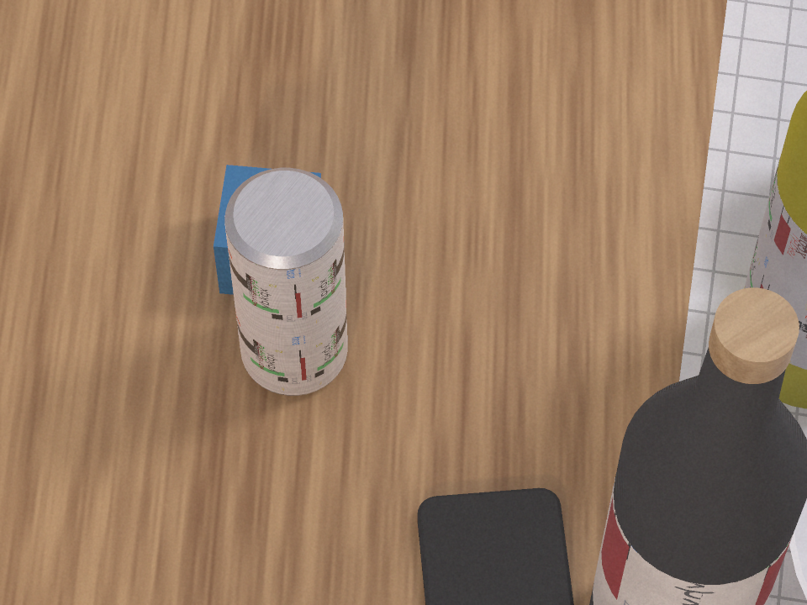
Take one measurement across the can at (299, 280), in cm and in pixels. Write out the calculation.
Physical size ~ 5.2 cm
Edges: (233, 286), (345, 277)
Size in the image = sqrt((345 - 233)**2 + (286 - 277)**2) = 112 px
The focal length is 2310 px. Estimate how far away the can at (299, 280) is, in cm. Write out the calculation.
Distance from the camera = focal length * physical size / size in the image = 2310 * 5.2 / 112 = 107.2 cm
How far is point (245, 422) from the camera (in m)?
1.133
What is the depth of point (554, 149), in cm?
121.0
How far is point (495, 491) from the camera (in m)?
1.108
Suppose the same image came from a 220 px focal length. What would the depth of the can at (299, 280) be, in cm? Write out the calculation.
Distance from the camera = focal length * physical size / size in the image = 220 * 5.2 / 112 = 10.2 cm
